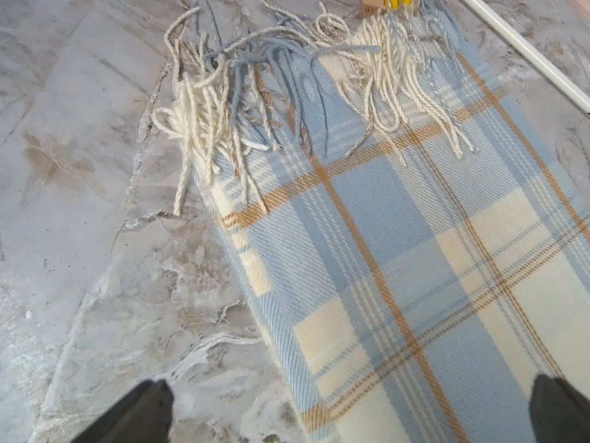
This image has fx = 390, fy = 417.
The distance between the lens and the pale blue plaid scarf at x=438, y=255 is 306 mm.
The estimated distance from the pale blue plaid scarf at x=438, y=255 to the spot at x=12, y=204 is 318 mm.
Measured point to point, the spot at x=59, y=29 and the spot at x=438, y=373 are 408 mm apart.
